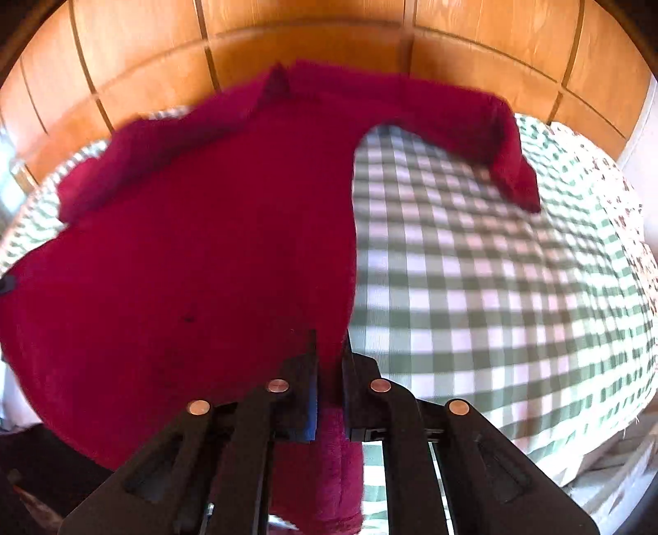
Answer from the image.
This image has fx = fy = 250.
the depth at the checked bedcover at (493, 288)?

Approx. 18.1 centimetres.

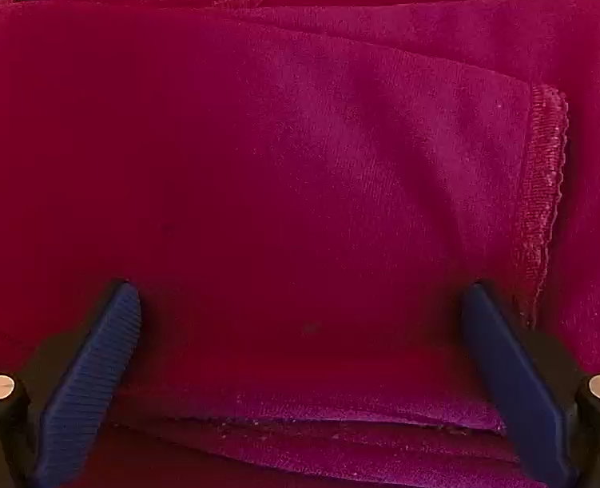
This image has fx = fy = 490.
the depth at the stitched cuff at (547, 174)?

Approx. 11.5 centimetres.

